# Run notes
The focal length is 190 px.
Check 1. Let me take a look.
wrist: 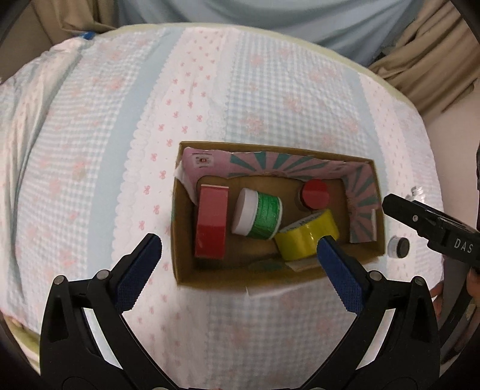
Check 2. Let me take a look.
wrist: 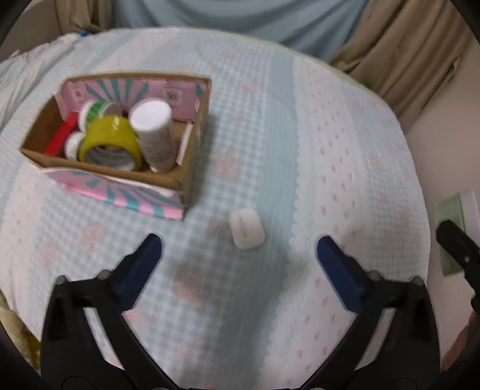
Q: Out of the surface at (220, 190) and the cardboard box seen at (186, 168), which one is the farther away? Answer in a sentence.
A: I think the surface at (220, 190).
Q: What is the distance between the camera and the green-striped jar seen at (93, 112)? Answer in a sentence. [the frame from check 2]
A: The depth is 21.3 centimetres.
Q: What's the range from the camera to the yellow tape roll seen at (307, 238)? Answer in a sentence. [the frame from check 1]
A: It's 23.1 centimetres away.
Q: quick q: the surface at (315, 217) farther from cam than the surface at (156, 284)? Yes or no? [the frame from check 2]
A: yes
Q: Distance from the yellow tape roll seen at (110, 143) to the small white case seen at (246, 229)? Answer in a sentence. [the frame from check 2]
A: That's roughly 21.0 centimetres.
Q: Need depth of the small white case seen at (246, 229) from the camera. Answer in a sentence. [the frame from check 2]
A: It's 24.2 centimetres away.
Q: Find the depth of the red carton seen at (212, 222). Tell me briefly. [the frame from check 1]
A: Close to 24.7 centimetres.
